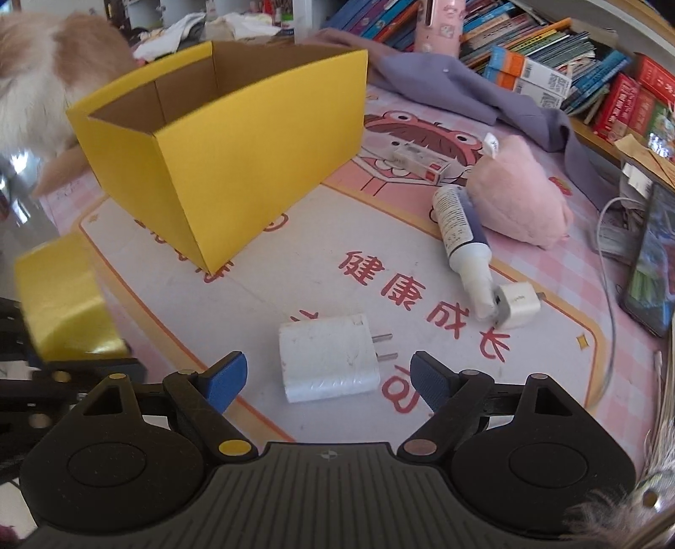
How far does the surface at (346,58) lie from the point of view of this shot?
A. 37 mm
B. 119 mm
C. 213 mm
D. 66 mm
=> C.
How far does the surface at (480,126) lie from the point of view of this shot?
A. 383 mm
B. 127 mm
C. 664 mm
D. 221 mm
=> A.
How far does the surface at (472,402) lie from the point of view of this shot?
A. 47 mm
B. 73 mm
=> B.
How far does the surface at (542,214) lie from the point of view of this shot?
A. 354 mm
B. 205 mm
C. 68 mm
D. 118 mm
=> B.
How far does the surface at (525,164) lie from the point of view of this shot?
A. 198 mm
B. 110 mm
=> A.
How far does the surface at (305,183) lie from the point of view of this shot?
A. 1227 mm
B. 737 mm
C. 267 mm
D. 443 mm
=> C.
